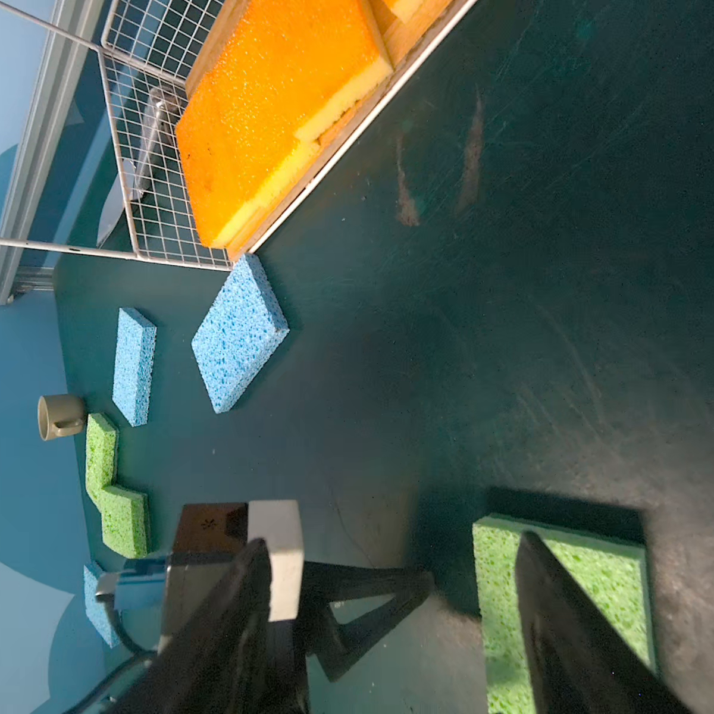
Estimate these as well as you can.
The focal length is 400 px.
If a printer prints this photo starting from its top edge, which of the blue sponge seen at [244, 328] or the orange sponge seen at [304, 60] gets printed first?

the orange sponge

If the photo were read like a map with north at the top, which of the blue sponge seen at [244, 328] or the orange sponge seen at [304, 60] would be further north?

the orange sponge

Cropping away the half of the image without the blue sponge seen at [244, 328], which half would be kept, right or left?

left

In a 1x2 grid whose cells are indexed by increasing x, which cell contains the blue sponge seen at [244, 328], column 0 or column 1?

column 0

